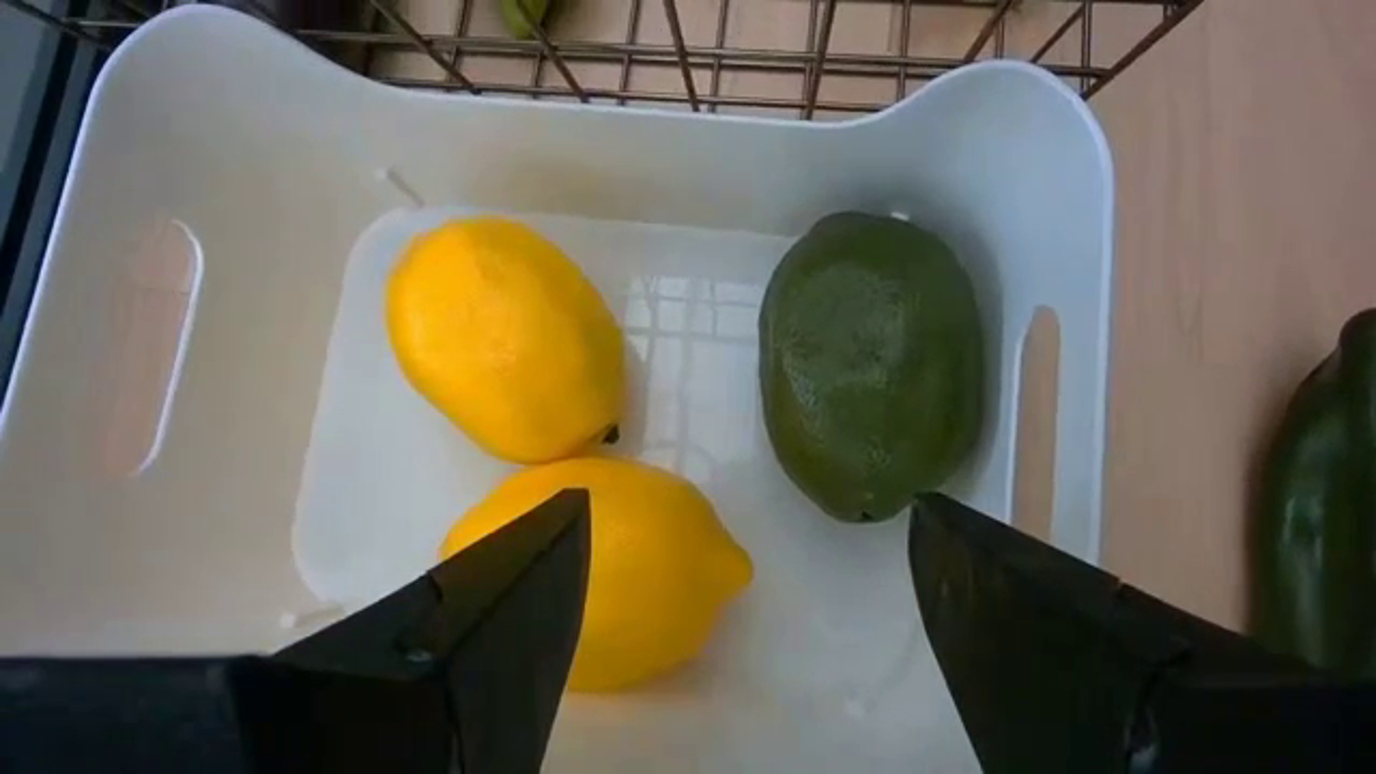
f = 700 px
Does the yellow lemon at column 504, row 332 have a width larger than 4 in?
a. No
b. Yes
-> a
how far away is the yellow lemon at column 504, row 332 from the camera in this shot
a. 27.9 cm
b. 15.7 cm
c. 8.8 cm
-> b
